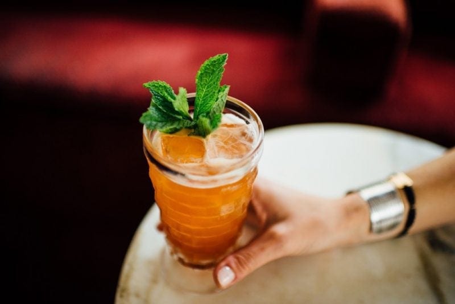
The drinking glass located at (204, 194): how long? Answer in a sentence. I'd put the drinking glass located at (204, 194) at 14.6 centimeters.
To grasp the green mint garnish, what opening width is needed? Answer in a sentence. I'd put it at 6.4 centimeters.
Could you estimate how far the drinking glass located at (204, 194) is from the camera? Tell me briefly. Roughly 46.2 centimeters from the viewpoint.
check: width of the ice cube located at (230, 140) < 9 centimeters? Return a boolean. True
